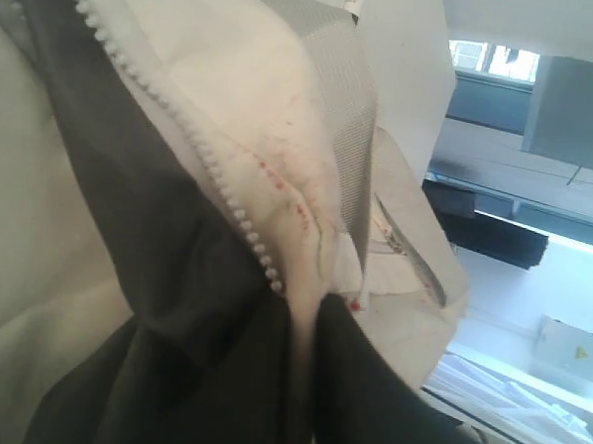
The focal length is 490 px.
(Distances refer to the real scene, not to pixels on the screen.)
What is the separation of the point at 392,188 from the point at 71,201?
0.23 m

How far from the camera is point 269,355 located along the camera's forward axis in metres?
0.09

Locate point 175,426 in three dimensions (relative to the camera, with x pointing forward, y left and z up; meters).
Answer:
(0.066, 0.016, -0.027)

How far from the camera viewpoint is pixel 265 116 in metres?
0.14

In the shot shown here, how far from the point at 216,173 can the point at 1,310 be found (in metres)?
0.08

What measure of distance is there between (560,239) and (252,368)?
4.62 metres

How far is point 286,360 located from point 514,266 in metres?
4.56

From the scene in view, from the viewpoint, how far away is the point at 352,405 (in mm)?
74

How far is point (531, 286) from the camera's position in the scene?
4.19 meters

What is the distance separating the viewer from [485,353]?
410.0cm

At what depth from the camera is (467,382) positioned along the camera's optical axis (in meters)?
2.82

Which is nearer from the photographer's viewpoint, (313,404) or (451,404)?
(313,404)

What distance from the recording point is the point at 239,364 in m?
0.08

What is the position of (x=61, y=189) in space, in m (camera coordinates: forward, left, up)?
(0.158, 0.076, 0.011)

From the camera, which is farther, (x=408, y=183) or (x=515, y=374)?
(x=515, y=374)

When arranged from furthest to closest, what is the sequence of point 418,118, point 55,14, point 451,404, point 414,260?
point 451,404, point 418,118, point 414,260, point 55,14

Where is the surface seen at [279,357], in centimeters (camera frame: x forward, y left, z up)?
(8.8, 0.3, -2.4)

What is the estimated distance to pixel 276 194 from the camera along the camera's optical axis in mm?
122

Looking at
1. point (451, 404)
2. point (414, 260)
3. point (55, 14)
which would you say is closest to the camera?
point (55, 14)

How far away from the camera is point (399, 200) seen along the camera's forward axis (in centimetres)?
34.6

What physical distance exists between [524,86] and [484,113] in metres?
0.21

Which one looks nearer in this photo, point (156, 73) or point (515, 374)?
point (156, 73)

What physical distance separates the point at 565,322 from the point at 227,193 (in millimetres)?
4621
